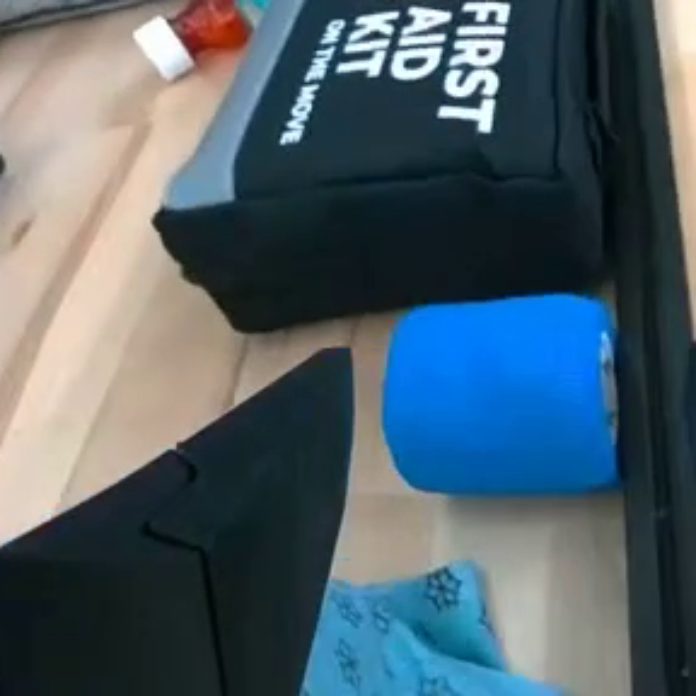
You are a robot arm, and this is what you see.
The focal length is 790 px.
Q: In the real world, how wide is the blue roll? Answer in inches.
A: 2
